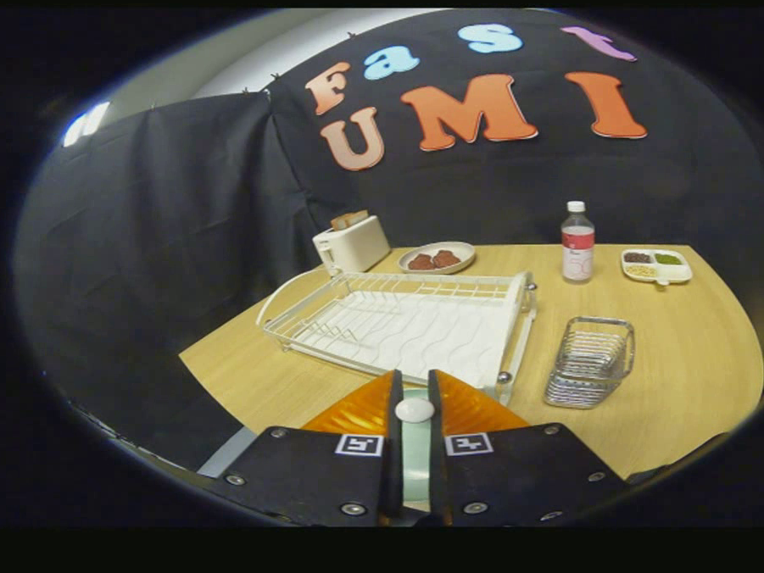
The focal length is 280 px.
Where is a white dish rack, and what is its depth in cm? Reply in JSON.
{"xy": [412, 324], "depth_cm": 47.6}
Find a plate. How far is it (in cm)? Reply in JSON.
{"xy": [461, 249], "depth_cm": 72.3}
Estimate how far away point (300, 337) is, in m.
0.537
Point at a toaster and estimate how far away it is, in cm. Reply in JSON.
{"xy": [352, 247], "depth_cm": 71.6}
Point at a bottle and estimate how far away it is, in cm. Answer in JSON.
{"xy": [578, 230], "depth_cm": 40.9}
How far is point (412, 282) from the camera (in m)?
0.630
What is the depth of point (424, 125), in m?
0.672
